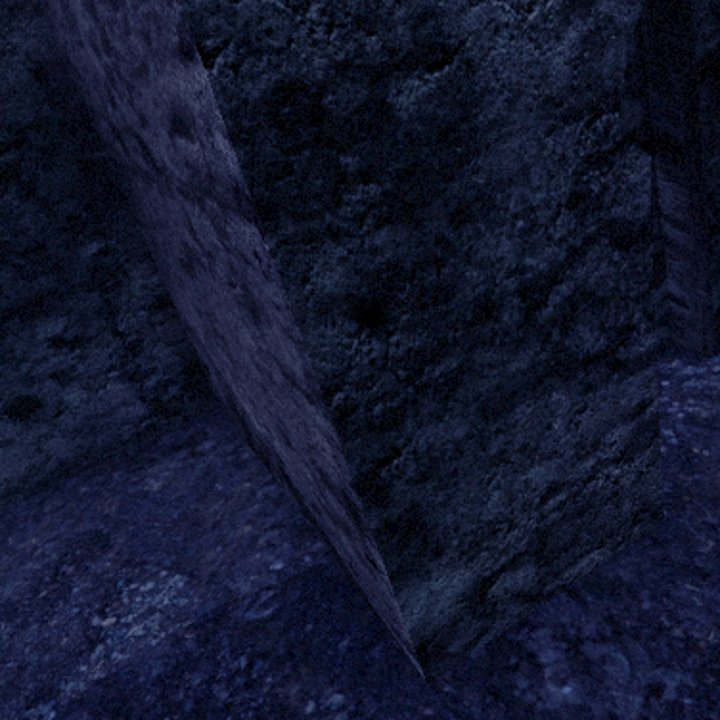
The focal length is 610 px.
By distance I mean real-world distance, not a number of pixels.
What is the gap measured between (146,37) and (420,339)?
1.03 meters

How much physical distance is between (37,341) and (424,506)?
2697 mm

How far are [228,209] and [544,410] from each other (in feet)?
3.67

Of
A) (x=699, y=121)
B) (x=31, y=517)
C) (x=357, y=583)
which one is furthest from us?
(x=31, y=517)

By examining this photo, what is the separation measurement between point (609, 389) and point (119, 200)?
2780 mm

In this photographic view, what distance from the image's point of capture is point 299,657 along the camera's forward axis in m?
2.26

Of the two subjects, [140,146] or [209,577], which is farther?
[209,577]

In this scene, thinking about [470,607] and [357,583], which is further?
[357,583]

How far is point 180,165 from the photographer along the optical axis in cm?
176

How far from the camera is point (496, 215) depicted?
5.35 ft

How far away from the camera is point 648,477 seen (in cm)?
229

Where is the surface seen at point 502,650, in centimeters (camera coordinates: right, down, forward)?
(45, 94, 211)

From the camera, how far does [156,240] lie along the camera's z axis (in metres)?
3.09

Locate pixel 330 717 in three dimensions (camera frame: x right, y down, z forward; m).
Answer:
(-0.11, 1.15, 2.04)

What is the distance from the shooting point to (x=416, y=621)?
1.95 meters

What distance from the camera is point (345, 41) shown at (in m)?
1.30

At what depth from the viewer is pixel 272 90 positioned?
4.12 ft

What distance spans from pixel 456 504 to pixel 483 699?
2.07 ft

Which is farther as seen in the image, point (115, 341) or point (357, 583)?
point (115, 341)

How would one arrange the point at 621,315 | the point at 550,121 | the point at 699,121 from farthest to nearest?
the point at 699,121 → the point at 621,315 → the point at 550,121

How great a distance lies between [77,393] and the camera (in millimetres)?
3637

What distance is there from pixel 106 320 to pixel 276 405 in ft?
6.34

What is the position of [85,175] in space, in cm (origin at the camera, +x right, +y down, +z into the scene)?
(-157, -105, 329)
